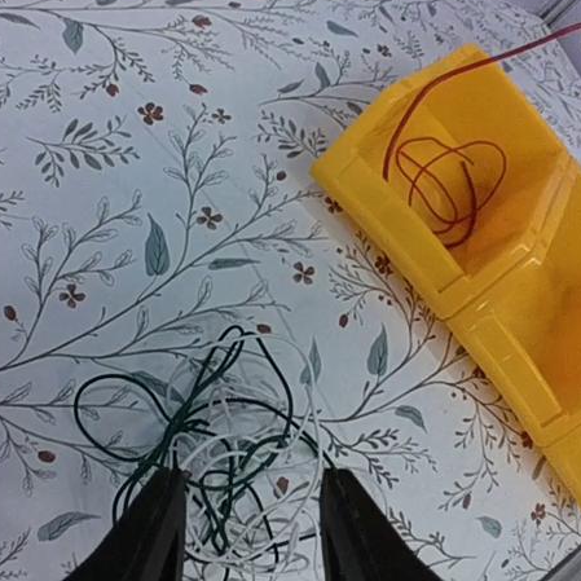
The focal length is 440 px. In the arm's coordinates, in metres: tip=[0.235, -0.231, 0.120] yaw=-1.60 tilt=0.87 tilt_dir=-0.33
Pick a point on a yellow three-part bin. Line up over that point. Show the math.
Yellow three-part bin: at (548, 296)
Going straight down, the gripper lands at: (173, 457)
Offset right in the image ≈ 0.305 m
Offset up in the image ≈ 0.106 m
Image right, in the arm's axes = (cos(yaw), sin(yaw)) = (cos(-1.60), sin(-1.60)) = (-0.029, -1.000)
Image up, in the arm's axes = (-sin(yaw), cos(yaw)) = (1.000, -0.029)
Move = offset right × image right + offset up × image up = 0.305 × (-0.029, -1.000) + 0.106 × (1.000, -0.029) = (0.097, -0.308) m
Target = tip + move = (0.235, -0.231) + (0.097, -0.308) = (0.332, -0.539) m
Length of the move = √(0.097² + (-0.308)²) = 0.323 m
Lined up to begin with (within 0.02 m)? 0.323 ≥ 0.02, so no
